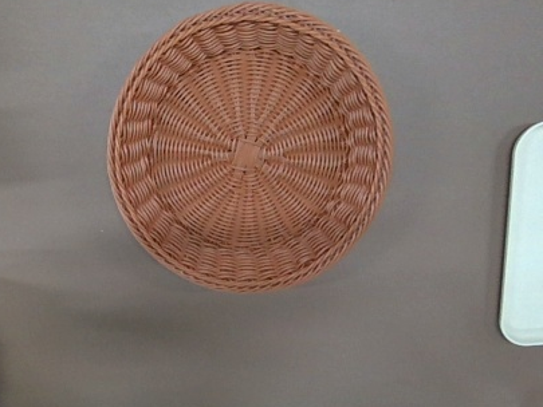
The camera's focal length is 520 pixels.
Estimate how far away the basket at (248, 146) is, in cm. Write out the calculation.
Physical size ~ 29.1 cm
Edge pixels: (250, 3), (250, 291)
Size in pixels = 291 - 3 = 288 px
Distance from the camera = focal length * physical size / size in pixels = 520 * 29.1 / 288 = 52.5 cm
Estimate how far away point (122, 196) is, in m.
0.555
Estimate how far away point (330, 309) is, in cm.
64.0
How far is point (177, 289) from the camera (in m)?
0.642
